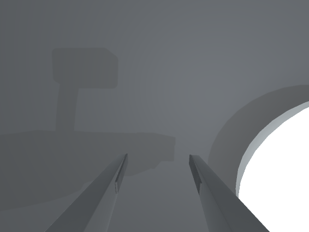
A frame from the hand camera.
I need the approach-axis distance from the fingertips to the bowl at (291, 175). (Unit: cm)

3.4 centimetres.

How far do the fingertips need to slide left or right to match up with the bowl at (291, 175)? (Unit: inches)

5.8 inches to the right.

